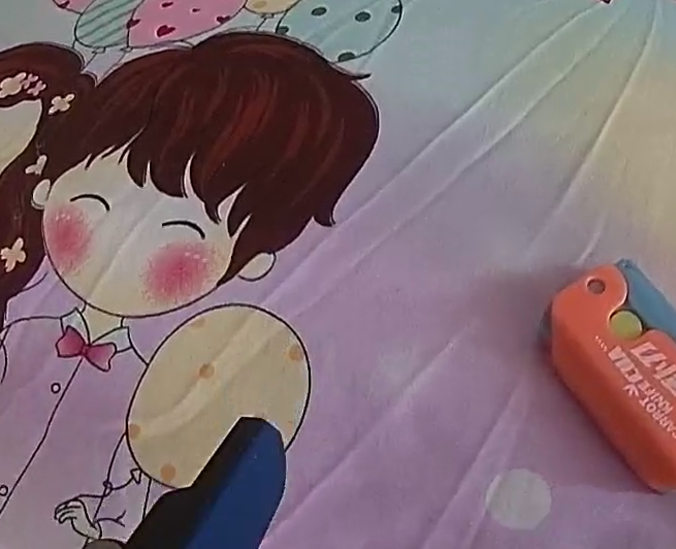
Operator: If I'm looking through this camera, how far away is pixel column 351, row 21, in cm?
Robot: Estimated at 28.1 cm.
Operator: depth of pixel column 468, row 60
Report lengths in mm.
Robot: It's 258 mm away.
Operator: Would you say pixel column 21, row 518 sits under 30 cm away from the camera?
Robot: yes
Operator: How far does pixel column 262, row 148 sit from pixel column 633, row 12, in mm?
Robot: Best guess: 190 mm.
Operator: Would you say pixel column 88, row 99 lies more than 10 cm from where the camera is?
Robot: yes
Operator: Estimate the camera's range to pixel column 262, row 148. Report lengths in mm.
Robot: Looks like 246 mm.
